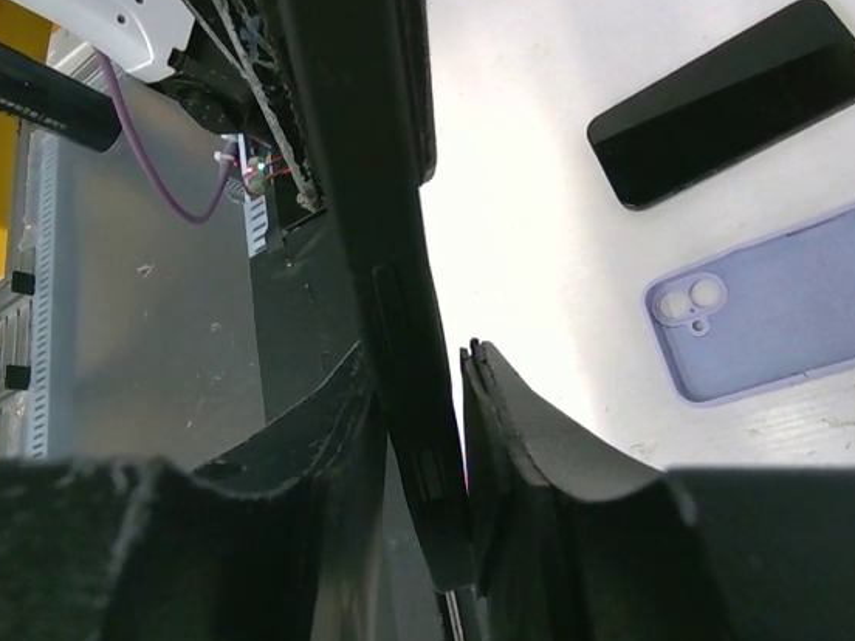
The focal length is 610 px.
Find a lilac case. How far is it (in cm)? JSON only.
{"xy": [823, 298], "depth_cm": 30.2}
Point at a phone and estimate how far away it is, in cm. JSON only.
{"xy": [792, 70], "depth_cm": 33.1}
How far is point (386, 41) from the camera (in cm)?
7.3
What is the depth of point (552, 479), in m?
0.067
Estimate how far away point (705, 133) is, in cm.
34.8
